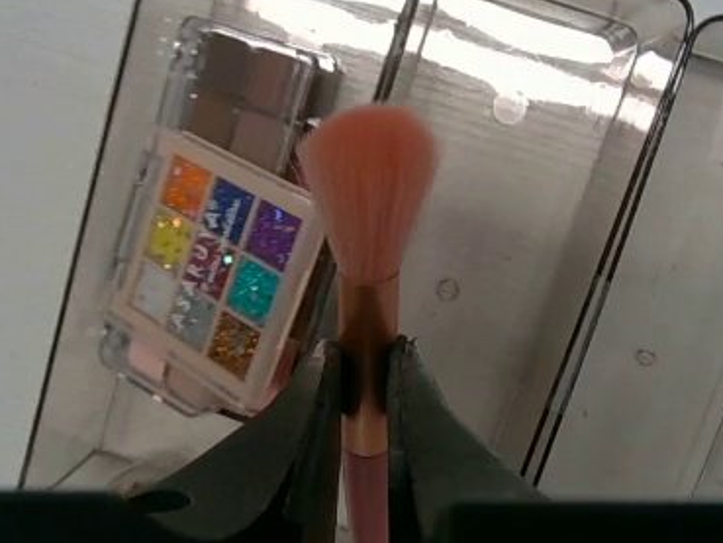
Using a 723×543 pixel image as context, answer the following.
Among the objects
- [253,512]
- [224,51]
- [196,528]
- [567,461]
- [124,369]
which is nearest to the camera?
[196,528]

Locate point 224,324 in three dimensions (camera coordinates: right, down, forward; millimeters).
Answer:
(-44, 17, 248)

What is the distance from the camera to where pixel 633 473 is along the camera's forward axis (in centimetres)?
29.6

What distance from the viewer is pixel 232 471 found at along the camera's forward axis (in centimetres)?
8.5

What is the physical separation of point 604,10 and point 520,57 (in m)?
0.03

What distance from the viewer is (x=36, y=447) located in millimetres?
324

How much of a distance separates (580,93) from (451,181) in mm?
56

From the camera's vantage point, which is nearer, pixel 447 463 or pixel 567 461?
pixel 447 463

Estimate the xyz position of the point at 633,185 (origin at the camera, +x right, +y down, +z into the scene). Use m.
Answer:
(0.098, -0.031, 0.270)

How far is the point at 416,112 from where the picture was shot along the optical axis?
0.28 metres

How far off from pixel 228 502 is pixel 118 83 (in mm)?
186

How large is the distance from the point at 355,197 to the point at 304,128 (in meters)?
0.13

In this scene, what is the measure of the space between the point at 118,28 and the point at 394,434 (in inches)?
9.47

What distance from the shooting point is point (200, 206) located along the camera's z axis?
250 mm

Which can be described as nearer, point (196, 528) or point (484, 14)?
point (196, 528)

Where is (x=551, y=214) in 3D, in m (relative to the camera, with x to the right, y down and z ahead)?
(0.071, -0.021, 0.282)

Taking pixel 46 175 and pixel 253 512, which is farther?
pixel 46 175

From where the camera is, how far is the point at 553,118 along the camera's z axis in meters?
0.28

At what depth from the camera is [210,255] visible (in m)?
0.25

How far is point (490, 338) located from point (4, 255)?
19.5cm

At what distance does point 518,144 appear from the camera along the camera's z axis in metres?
0.28

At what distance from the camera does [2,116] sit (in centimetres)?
30.1

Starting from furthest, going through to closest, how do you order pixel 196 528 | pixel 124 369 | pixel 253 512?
1. pixel 124 369
2. pixel 253 512
3. pixel 196 528
